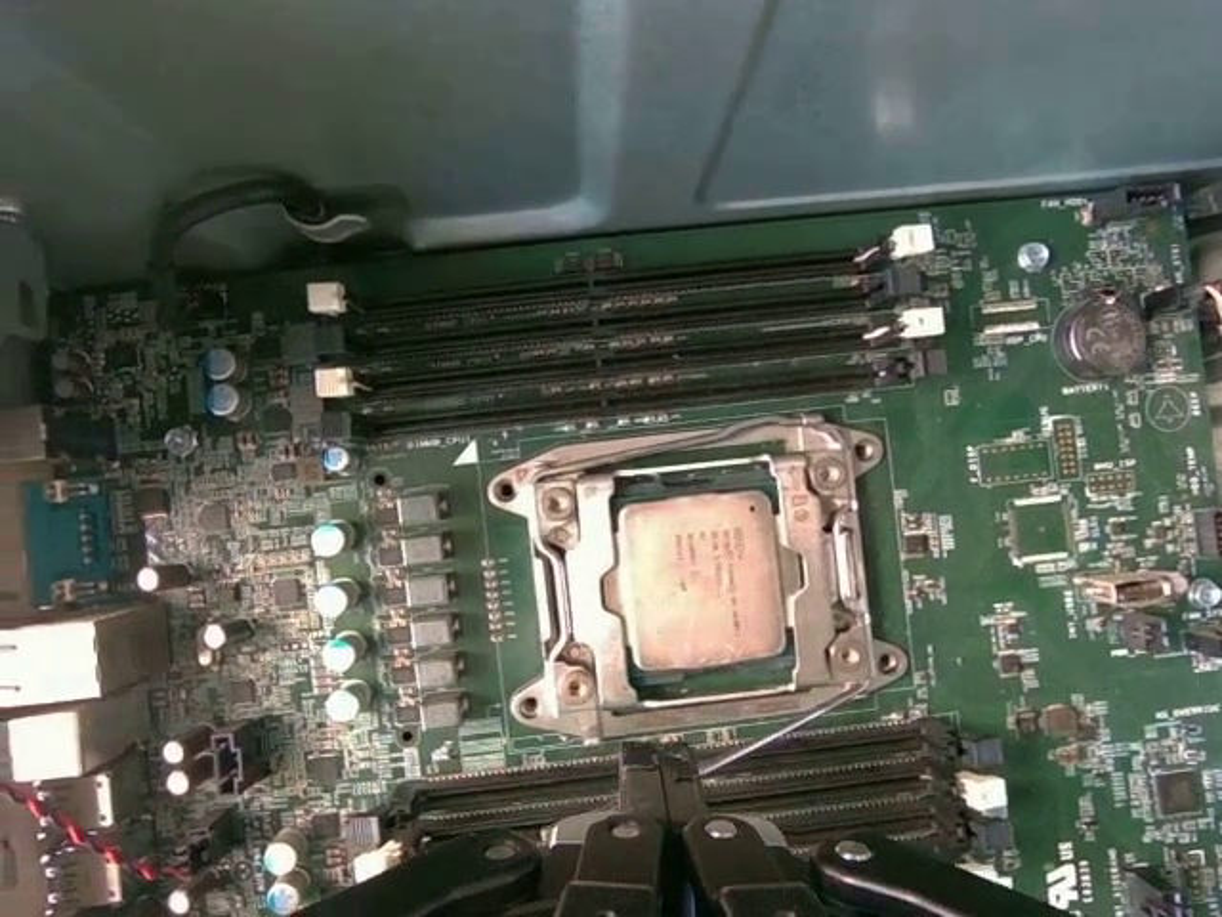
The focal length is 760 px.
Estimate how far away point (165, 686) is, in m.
0.192
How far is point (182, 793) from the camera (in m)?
0.181
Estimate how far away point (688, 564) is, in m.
0.188
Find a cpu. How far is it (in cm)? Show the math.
Location: (701, 587)
Endpoints: (689, 494), (707, 667)
Apparent size = sqrt((707 - 689)^2 + (667 - 494)^2) = 174 px
True size: about 4.3 cm
Distance = focal length * true size / apparent size = 760 * 4.3 / 174 = 18.8 cm
